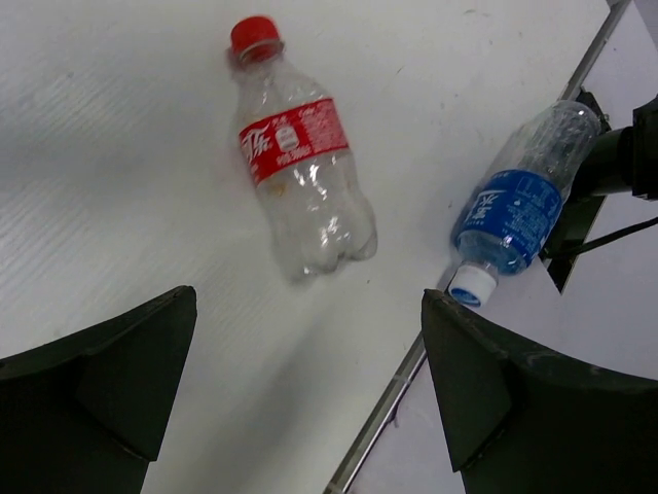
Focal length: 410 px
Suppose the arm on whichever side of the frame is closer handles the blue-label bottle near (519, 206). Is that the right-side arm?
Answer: Yes
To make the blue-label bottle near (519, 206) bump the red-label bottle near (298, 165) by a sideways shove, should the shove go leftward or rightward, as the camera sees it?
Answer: Leftward
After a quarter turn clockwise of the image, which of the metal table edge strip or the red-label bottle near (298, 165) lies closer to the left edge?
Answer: The metal table edge strip
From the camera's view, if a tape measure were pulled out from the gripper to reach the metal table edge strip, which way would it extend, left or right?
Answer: Right
